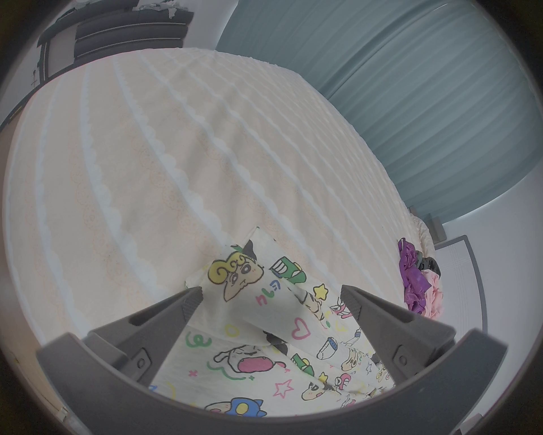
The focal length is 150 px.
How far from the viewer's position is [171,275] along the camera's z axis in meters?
0.106

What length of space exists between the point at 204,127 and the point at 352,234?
325 mm

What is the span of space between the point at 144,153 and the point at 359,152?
0.765 m

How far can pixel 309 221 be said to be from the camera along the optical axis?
0.220 m

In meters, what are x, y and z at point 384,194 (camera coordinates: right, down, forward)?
(0.525, -0.103, 0.570)

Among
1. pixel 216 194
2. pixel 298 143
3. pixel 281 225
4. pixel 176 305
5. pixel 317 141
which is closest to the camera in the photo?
pixel 176 305

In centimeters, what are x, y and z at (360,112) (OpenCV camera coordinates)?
(75.6, -88.9, 95.8)

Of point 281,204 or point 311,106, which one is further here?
point 311,106

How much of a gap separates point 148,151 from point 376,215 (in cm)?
55.0

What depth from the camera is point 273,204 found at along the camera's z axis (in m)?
0.194

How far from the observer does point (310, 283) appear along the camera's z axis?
16.9 cm

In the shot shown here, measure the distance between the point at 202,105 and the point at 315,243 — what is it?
0.292 m

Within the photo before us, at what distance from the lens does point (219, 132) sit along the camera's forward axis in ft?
0.637

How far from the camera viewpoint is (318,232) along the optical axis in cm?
22.1

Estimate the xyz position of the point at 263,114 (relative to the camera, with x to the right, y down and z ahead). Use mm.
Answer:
(-15, -224, 281)

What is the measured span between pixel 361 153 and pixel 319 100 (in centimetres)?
37.4

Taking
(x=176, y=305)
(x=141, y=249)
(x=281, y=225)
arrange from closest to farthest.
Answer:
1. (x=176, y=305)
2. (x=141, y=249)
3. (x=281, y=225)

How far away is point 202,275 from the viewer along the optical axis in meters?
0.116

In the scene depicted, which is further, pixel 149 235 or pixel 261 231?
pixel 261 231

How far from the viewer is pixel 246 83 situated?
0.315 m

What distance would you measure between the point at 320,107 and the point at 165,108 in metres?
0.685

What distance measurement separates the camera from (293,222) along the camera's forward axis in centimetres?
19.8

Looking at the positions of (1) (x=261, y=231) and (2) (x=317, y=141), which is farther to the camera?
(2) (x=317, y=141)
